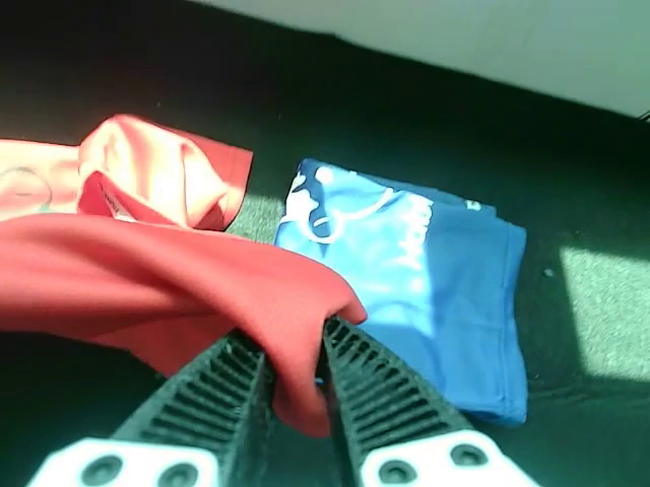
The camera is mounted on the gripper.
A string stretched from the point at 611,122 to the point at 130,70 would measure 46.8 centimetres.
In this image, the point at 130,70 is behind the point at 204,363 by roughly 25.8 centimetres.
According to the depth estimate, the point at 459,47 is 43.9 centimetres from the camera.
